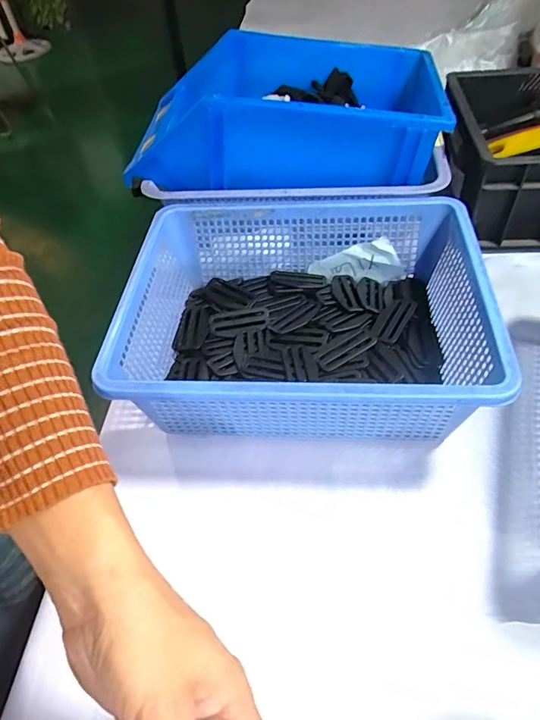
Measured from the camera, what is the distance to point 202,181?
556 mm

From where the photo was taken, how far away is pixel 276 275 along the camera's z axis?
522mm

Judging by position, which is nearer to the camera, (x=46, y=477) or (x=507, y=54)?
(x=46, y=477)

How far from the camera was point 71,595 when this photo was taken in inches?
8.38

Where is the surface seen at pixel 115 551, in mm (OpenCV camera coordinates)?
(-70, 87, 217)

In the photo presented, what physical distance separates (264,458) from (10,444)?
22.3 centimetres

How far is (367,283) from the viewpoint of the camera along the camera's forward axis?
536 millimetres

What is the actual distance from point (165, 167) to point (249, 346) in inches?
10.08

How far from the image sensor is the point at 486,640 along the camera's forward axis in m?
0.315

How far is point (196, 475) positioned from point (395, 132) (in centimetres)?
41.0

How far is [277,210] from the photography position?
485 mm

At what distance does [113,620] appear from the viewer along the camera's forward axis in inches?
7.85

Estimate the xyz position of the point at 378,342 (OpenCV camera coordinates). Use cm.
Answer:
(10.2, -1.6, 45.1)

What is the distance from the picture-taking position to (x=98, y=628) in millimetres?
200

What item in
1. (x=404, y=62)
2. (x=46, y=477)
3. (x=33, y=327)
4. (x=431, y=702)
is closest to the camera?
(x=46, y=477)

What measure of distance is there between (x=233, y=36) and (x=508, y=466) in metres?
0.627

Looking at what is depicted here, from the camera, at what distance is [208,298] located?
1.658ft

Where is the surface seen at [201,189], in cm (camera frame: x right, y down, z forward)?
(-8.0, -19.9, 55.6)

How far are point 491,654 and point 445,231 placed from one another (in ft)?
1.187

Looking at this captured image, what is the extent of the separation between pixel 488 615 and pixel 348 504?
0.117 m

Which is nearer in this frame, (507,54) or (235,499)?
(235,499)

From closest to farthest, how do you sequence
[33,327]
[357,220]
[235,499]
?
1. [33,327]
2. [235,499]
3. [357,220]

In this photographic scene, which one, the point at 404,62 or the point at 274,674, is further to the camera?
the point at 404,62
